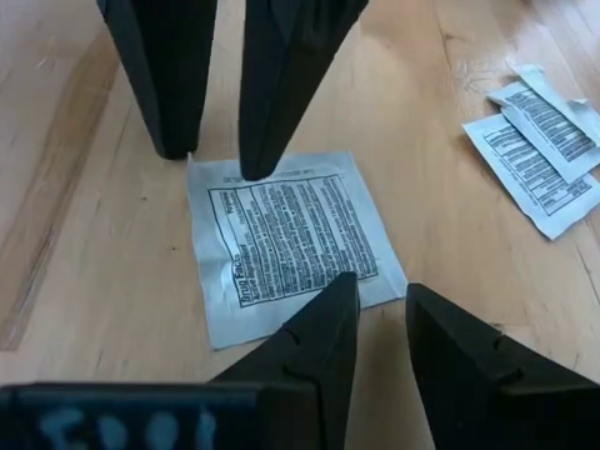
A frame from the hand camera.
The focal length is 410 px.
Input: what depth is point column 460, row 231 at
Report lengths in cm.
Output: About 13 cm
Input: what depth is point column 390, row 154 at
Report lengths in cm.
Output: About 14 cm
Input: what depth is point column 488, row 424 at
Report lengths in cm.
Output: About 6 cm
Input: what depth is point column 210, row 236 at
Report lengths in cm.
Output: About 12 cm
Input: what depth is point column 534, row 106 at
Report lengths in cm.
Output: About 16 cm
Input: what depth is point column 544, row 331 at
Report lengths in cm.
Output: About 12 cm
